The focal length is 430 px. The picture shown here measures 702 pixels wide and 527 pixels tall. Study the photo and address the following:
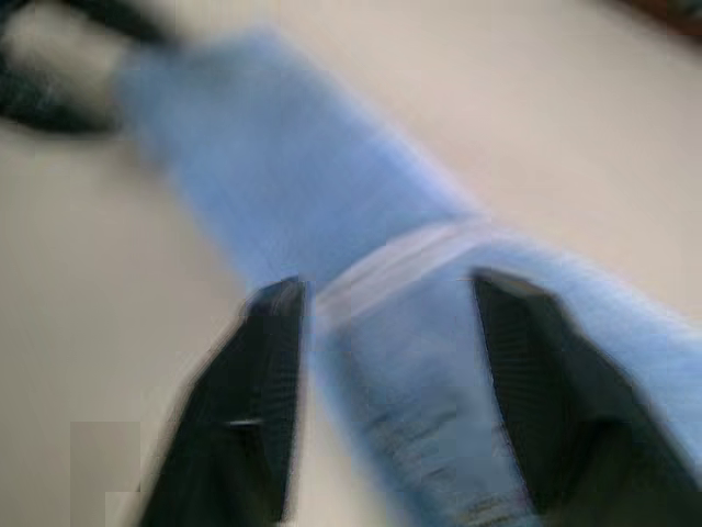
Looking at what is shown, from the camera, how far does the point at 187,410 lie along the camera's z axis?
6.3 cm

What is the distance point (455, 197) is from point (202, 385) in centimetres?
18.5

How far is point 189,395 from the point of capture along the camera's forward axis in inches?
2.57

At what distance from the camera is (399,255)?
0.191 metres

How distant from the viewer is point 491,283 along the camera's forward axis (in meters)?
0.095

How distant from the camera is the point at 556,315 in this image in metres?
0.075

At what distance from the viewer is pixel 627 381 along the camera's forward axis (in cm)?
6.4

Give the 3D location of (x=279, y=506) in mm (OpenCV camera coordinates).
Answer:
(-11, 40, 71)

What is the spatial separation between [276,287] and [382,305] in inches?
3.51

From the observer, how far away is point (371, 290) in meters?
0.180

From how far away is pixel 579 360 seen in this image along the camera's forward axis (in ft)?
0.218

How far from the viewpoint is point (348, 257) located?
7.53 inches

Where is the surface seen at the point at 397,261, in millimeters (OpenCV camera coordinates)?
(23, -1, 189)

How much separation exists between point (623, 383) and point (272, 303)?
0.194 feet

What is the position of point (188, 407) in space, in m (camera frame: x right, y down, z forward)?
(-0.023, 0.021, 0.064)
